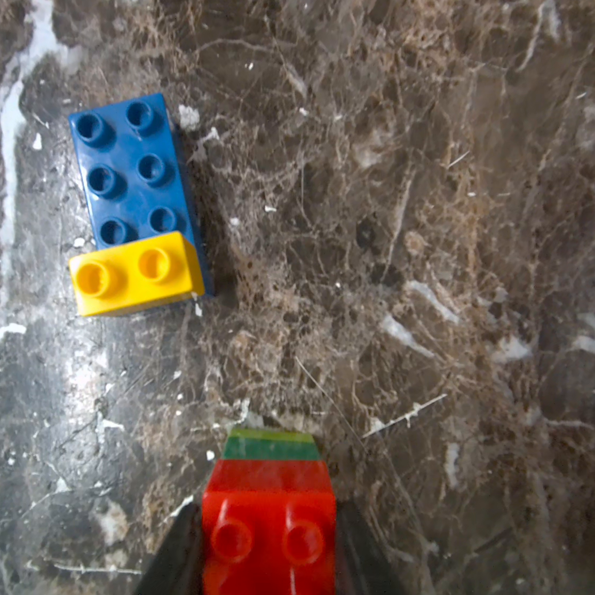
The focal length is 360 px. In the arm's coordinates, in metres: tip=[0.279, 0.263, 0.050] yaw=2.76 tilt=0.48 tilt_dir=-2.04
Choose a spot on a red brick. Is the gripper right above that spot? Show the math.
Red brick: pixel (269, 555)
Where the gripper would land: (272, 523)
Offset right in the picture ≈ -0.001 m
Offset up in the picture ≈ 0.000 m
Picture right, in the arm's axes = (cos(yaw), sin(yaw)) = (cos(2.76), sin(2.76)) = (-0.928, 0.372)
Picture up, in the arm's axes = (-sin(yaw), cos(yaw)) = (-0.372, -0.928)
Move = offset right × picture right + offset up × picture up = -0.001 × (-0.928, 0.372) + 0.000 × (-0.372, -0.928) = (0.001, 0.000) m
Goal = tip + move = (0.279, 0.263) + (0.001, 0.000) = (0.280, 0.263) m
Distance to move = √(0.001² + 0.000²) = 0.001 m
Lined up (within 0.02 m)? 0.001 < 0.02, so yes
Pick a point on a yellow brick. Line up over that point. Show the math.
Yellow brick: pixel (136, 275)
Where the gripper would land: (272, 523)
Offset right in the picture ≈ -0.037 m
Offset up in the picture ≈ 0.062 m
Picture right, in the arm's axes = (cos(yaw), sin(yaw)) = (cos(2.76), sin(2.76)) = (-0.928, 0.372)
Picture up, in the arm's axes = (-sin(yaw), cos(yaw)) = (-0.372, -0.928)
Move = offset right × picture right + offset up × picture up = -0.037 × (-0.928, 0.372) + 0.062 × (-0.372, -0.928) = (0.011, -0.071) m
Goal = tip + move = (0.279, 0.263) + (0.011, -0.071) = (0.290, 0.192) m
Distance to move = √(0.011² + (-0.071)²) = 0.072 m
Lined up before moving (within 0.02 m)? 0.072 ≥ 0.02, so no
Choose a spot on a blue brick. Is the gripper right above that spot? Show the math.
Blue brick: pixel (129, 166)
Where the gripper would land: (272, 523)
Offset right in the picture ≈ -0.045 m
Offset up in the picture ≈ 0.097 m
Picture right, in the arm's axes = (cos(yaw), sin(yaw)) = (cos(2.76), sin(2.76)) = (-0.928, 0.372)
Picture up, in the arm's axes = (-sin(yaw), cos(yaw)) = (-0.372, -0.928)
Move = offset right × picture right + offset up × picture up = -0.045 × (-0.928, 0.372) + 0.097 × (-0.372, -0.928) = (0.006, -0.107) m
Goal = tip + move = (0.279, 0.263) + (0.006, -0.107) = (0.285, 0.156) m
Distance to move = √(0.006² + (-0.107)²) = 0.107 m
Lined up (within 0.02 m)? 0.107 ≥ 0.02, so no
